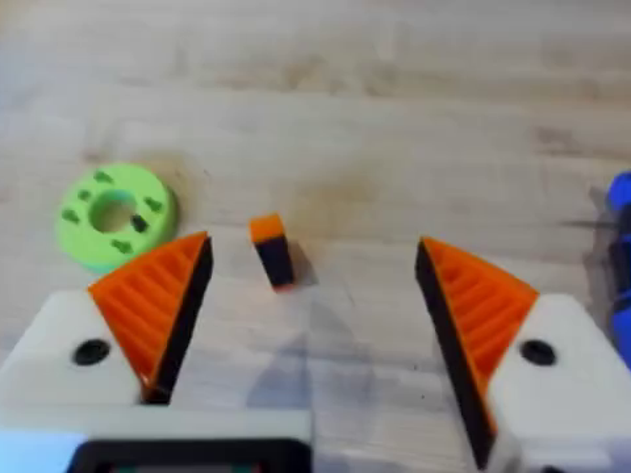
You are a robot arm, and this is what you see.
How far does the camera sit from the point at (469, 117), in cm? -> approximately 40.5 cm
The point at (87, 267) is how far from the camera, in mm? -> approximately 364 mm
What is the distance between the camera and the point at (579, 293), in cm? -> approximately 34.0 cm
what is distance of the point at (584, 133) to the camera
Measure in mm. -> approximately 392 mm
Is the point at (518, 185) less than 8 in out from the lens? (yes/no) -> no
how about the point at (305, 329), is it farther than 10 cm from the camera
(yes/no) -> yes
